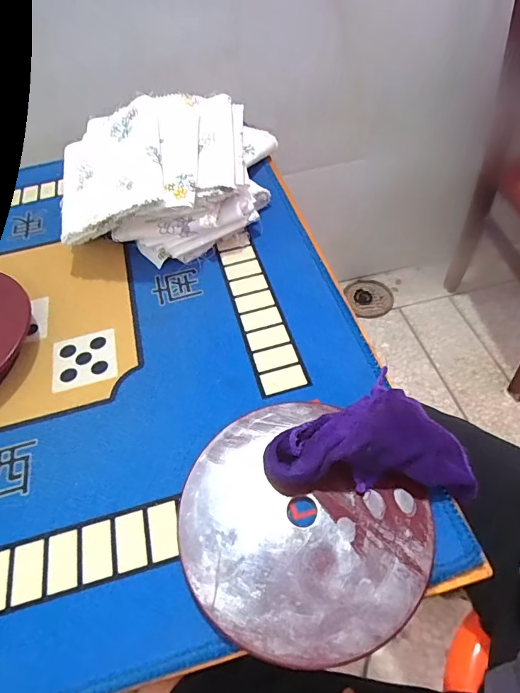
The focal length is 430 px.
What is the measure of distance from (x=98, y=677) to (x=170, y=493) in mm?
121

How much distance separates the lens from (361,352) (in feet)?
1.337

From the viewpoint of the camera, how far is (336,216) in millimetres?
1279

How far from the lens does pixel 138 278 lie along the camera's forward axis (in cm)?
49.4

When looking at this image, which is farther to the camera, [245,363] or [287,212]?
[287,212]

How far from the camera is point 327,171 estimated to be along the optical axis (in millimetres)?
1157

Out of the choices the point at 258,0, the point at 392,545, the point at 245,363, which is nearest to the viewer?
the point at 392,545

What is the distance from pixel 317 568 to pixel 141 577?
0.126 meters

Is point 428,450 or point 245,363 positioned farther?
point 245,363

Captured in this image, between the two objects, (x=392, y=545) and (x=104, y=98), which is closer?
(x=392, y=545)

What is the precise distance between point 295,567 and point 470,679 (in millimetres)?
269

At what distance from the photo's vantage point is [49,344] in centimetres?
44.4

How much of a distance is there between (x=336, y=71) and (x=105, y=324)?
82.6 cm

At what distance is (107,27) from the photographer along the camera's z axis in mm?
773

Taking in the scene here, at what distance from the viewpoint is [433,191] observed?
1236mm

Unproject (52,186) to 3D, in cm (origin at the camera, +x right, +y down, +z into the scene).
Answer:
(-30.5, -23.4, 62.4)

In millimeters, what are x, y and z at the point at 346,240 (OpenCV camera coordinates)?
(272, -332, 1334)

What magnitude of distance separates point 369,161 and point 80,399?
102.6cm

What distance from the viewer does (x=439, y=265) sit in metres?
1.382

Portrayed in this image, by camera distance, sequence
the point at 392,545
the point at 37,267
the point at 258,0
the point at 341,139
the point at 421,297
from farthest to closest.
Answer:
the point at 421,297 → the point at 341,139 → the point at 258,0 → the point at 37,267 → the point at 392,545

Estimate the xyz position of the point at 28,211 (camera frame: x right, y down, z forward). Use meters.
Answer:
(-0.321, -0.188, 0.592)

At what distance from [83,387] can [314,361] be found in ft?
0.729

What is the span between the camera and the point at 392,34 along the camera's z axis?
89.4cm
